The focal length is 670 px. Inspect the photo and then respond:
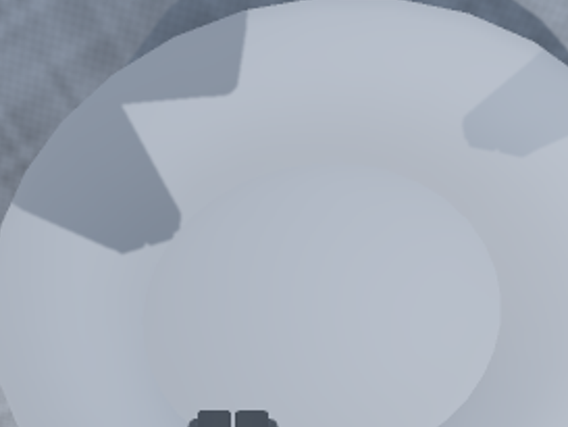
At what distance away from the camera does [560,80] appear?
14.9 cm

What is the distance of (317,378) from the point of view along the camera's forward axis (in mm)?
188

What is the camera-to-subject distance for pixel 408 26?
0.143m

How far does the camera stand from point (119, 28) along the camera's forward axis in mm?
155

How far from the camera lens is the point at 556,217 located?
166 millimetres

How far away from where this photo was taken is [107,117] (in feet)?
0.480

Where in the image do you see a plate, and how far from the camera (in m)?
(338, 275), 0.176 m

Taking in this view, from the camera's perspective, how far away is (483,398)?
192 millimetres
